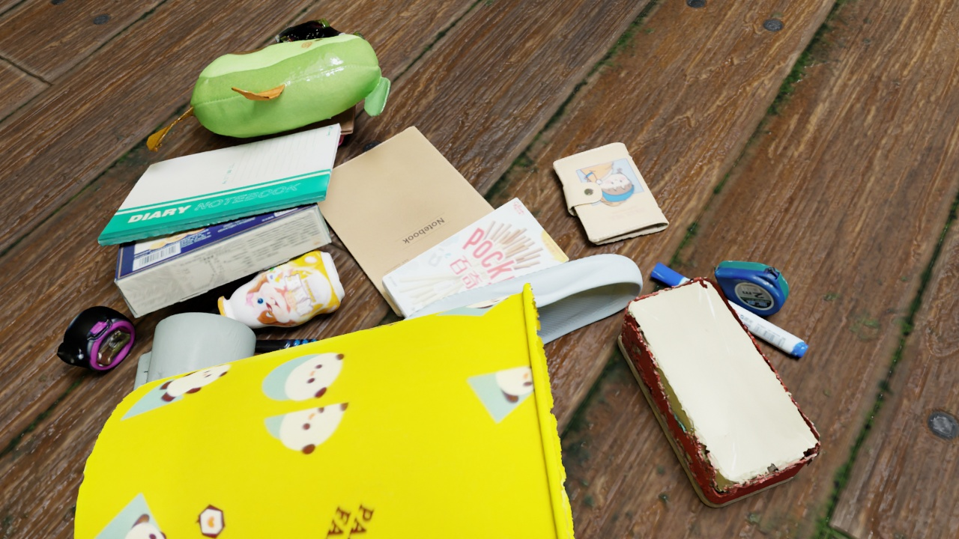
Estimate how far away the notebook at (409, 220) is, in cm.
71.4
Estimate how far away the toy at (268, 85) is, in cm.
70.9
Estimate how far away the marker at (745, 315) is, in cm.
61.4
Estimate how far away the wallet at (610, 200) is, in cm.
69.8
